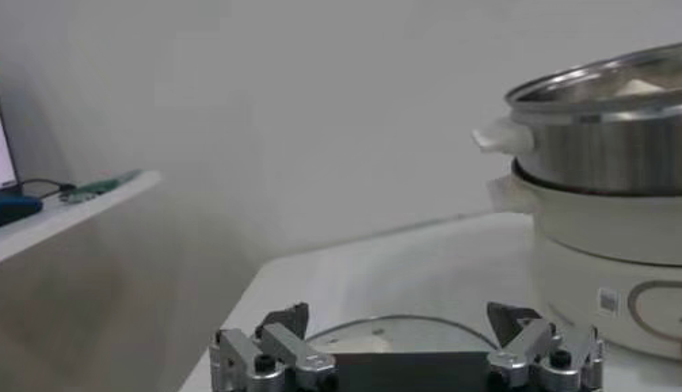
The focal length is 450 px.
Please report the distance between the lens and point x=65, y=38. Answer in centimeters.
76.5
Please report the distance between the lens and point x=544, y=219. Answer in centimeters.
39.0
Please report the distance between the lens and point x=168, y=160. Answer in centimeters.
79.8
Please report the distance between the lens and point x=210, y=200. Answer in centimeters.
80.8
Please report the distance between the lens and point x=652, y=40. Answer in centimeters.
62.6
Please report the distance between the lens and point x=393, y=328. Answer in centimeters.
48.8
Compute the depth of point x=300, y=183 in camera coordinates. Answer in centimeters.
77.5
